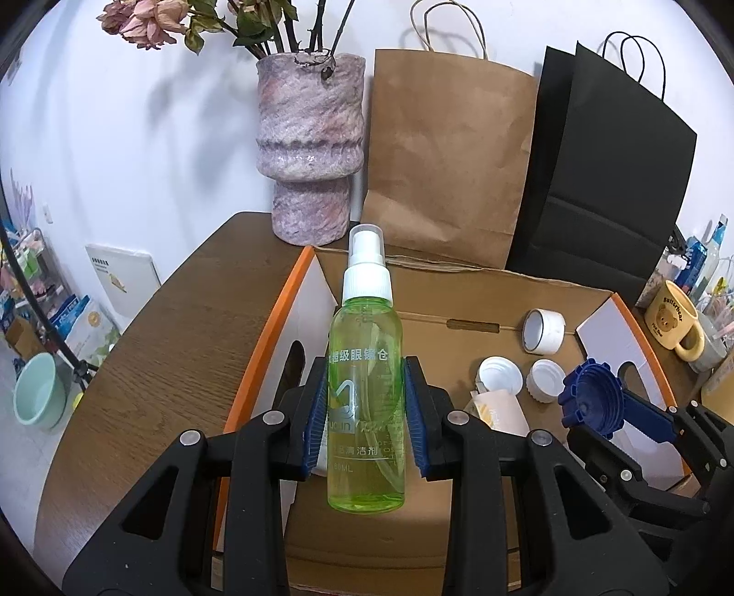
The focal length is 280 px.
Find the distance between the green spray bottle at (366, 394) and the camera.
9.6 centimeters

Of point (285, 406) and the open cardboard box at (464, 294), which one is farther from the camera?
the open cardboard box at (464, 294)

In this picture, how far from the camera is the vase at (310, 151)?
26.6 centimeters

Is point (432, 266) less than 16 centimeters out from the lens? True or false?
false

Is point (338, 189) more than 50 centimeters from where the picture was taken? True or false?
false

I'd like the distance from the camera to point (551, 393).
18.8 centimeters

